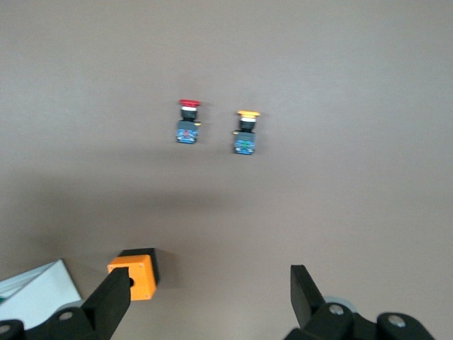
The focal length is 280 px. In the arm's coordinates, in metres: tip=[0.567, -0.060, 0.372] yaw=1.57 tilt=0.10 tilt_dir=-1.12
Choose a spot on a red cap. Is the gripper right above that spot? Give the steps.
Red cap: at (189, 103)
Where the gripper would land: (237, 171)
Gap right in the image ~ -0.083 m
Gap up in the image ~ 0.128 m
Image right, in the arm's axes = (cos(yaw), sin(yaw)) = (cos(1.57), sin(1.57)) = (0.001, 1.000)
Image up, in the arm's axes = (-sin(yaw), cos(yaw)) = (-1.000, 0.001)
Move = gap right * image right + gap up * image up = -0.083 * (0.001, 1.000) + 0.128 * (-1.000, 0.001) = (-0.128, -0.083) m
Goal = tip + move = (0.567, -0.060) + (-0.128, -0.083) = (0.439, -0.143) m
Distance to move = sqrt((-0.128)**2 + (-0.083)**2) = 0.153 m
Lined up (within 0.02 m)? 0.153 >= 0.02, so no
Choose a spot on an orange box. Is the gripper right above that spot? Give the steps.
Orange box: at (144, 286)
Where the gripper would land: (237, 171)
Gap right in the image ~ -0.176 m
Gap up in the image ~ -0.214 m
Image right, in the arm's axes = (cos(yaw), sin(yaw)) = (cos(1.57), sin(1.57)) = (0.001, 1.000)
Image up, in the arm's axes = (-sin(yaw), cos(yaw)) = (-1.000, 0.001)
Move = gap right * image right + gap up * image up = -0.176 * (0.001, 1.000) + (-0.214) * (-1.000, 0.001) = (0.214, -0.176) m
Goal = tip + move = (0.567, -0.060) + (0.214, -0.176) = (0.781, -0.236) m
Distance to move = sqrt(0.214**2 + (-0.176)**2) = 0.277 m
Lined up (within 0.02 m)? 0.277 >= 0.02, so no
